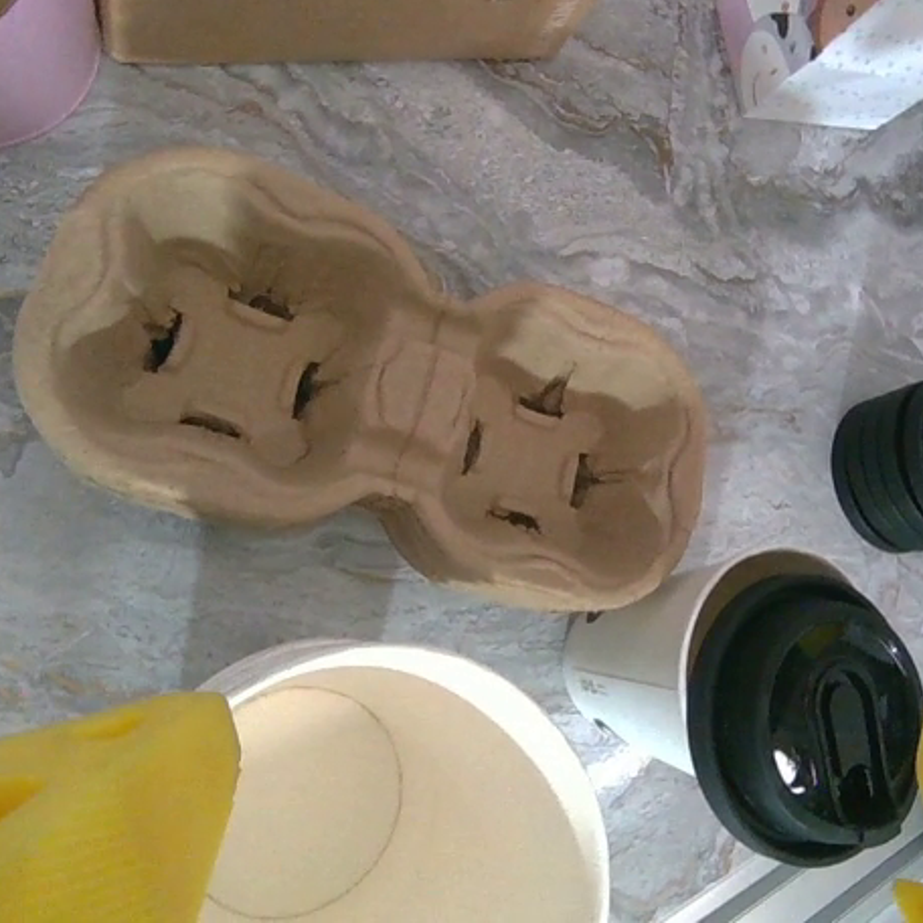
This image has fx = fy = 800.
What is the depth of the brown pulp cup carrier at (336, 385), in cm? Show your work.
Real size ≈ 21.2 cm
Endpoints: (42, 268), (692, 528)
Apparent size = √((692 - 42)² + (528 - 268)²) = 700 px
Depth = focal length · real size / apparent size = 800 · 21.2 / 700 = 24.2 cm
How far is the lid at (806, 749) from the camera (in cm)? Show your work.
Real size ≈ 8.6 cm
Endpoints: (806, 577), (806, 865)
Apparent size = 865 - 577 = 288 px
Depth = focal length · real size / apparent size = 800 · 8.6 / 288 = 23.9 cm
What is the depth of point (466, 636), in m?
0.327
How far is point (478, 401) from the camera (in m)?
0.303
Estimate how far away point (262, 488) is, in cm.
22.4
